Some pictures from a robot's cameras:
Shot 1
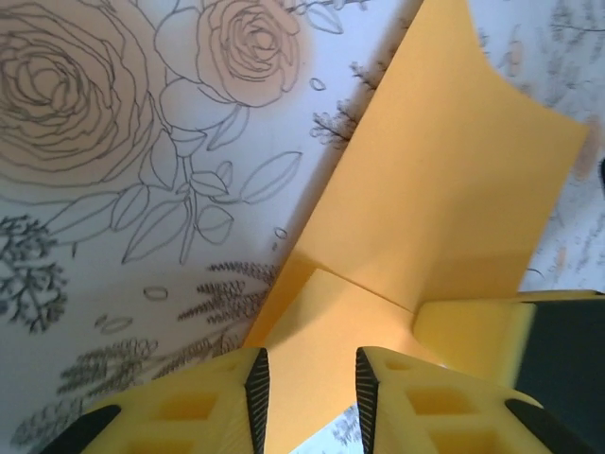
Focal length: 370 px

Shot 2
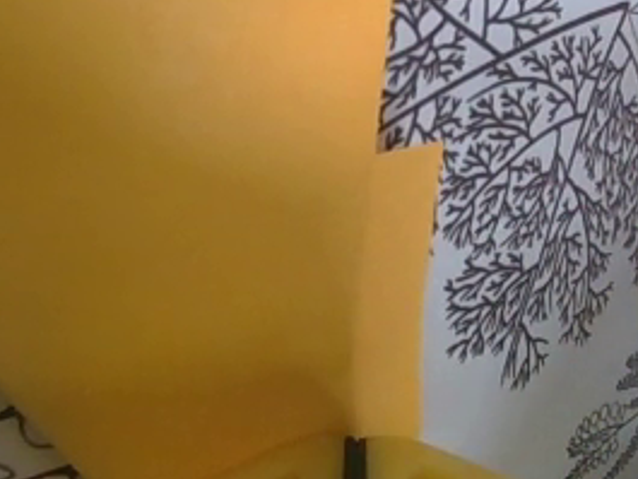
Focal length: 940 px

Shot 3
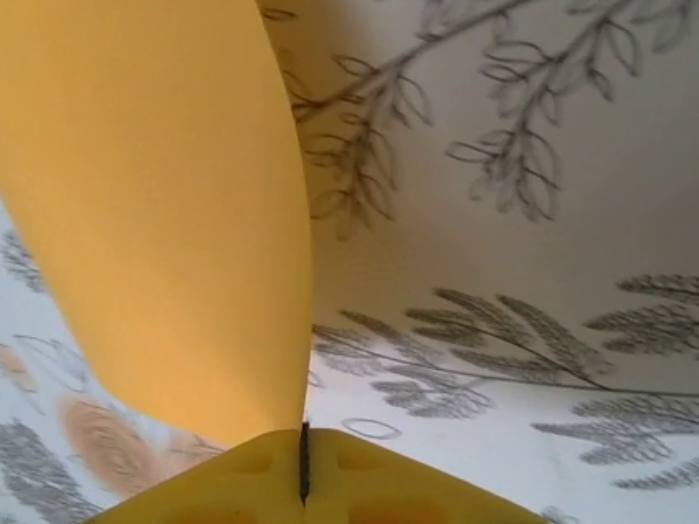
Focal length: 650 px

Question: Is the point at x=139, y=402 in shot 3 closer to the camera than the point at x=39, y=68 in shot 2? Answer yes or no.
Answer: No.

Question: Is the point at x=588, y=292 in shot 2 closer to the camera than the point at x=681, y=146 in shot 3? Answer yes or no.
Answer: No.

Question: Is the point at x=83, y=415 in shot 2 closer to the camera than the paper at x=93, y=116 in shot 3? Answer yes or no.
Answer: Yes.

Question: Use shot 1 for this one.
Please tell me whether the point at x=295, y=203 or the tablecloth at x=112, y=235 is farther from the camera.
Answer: The point at x=295, y=203.

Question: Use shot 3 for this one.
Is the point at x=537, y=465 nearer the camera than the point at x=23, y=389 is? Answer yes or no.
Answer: Yes.

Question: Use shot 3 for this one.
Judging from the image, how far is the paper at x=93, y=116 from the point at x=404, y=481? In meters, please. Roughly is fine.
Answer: 0.08 meters.

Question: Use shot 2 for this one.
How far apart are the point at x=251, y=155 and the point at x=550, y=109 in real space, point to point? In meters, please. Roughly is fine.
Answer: 0.04 meters.

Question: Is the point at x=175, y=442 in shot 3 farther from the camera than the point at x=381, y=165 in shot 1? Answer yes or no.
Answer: Yes.

